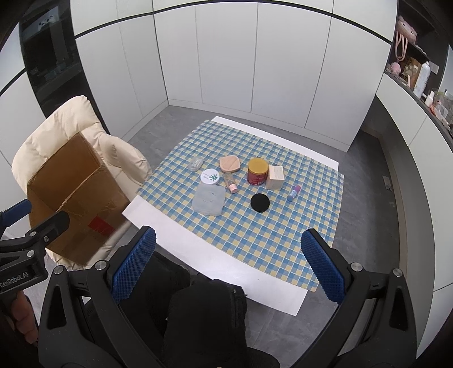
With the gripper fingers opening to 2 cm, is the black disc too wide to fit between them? yep
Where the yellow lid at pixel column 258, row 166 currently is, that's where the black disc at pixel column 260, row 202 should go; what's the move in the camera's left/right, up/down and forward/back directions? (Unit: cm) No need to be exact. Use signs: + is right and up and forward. +0, +10, +1
